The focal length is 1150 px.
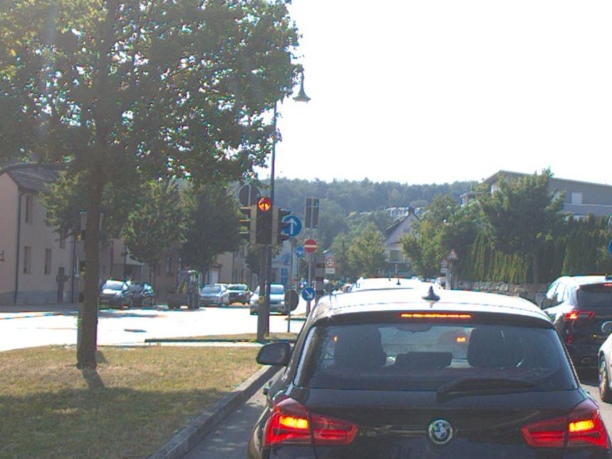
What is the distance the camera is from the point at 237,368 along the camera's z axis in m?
19.0

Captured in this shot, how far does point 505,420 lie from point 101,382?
11628 mm

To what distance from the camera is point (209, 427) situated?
448 inches

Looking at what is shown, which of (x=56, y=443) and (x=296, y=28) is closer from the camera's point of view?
(x=56, y=443)

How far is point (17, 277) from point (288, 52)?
47.1 m

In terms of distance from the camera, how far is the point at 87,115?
1627 cm

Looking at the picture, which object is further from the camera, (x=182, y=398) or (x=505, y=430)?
(x=182, y=398)

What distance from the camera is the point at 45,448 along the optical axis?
371 inches

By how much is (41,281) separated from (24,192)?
560 cm

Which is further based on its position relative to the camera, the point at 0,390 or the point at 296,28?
the point at 296,28

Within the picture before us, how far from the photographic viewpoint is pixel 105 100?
15734 mm

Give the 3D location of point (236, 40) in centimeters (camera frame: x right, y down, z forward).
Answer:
(-97, -256, 1665)

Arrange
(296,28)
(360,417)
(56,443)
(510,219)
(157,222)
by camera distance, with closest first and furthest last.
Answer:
(360,417)
(56,443)
(296,28)
(510,219)
(157,222)

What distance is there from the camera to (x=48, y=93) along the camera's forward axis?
15.5 metres

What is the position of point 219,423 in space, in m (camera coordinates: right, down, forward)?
(-0.90, 1.92, 11.98)

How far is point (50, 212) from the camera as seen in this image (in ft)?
204

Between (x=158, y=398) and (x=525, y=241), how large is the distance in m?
49.5

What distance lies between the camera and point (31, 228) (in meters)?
64.2

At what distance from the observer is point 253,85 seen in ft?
54.4

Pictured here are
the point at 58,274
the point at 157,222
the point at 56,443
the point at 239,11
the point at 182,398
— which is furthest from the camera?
the point at 157,222

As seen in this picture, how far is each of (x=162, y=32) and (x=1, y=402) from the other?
5.13 meters

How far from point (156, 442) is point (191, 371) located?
7.90 meters

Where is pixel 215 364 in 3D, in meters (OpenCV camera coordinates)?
(-1.56, 2.22, 19.93)
